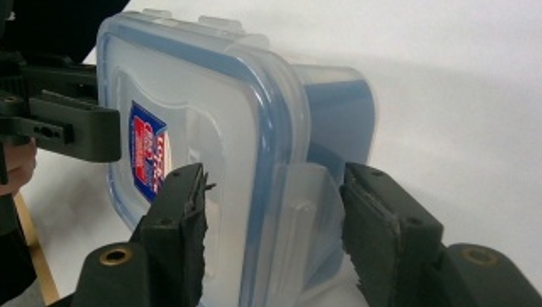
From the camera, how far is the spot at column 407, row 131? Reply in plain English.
The camera sees the spot at column 407, row 131 at a depth of 15.7 cm.
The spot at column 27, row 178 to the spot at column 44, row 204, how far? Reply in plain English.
The segment joining the spot at column 27, row 178 and the spot at column 44, row 204 has a length of 8.0 cm.
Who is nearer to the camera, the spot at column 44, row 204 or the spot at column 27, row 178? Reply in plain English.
Measured from the camera, the closer of the spot at column 44, row 204 and the spot at column 27, row 178 is the spot at column 27, row 178.
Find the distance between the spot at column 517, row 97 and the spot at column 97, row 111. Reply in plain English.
The actual distance between the spot at column 517, row 97 and the spot at column 97, row 111 is close to 16.1 cm.
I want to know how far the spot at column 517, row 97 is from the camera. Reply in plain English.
By my estimate, the spot at column 517, row 97 is 14.0 cm from the camera.
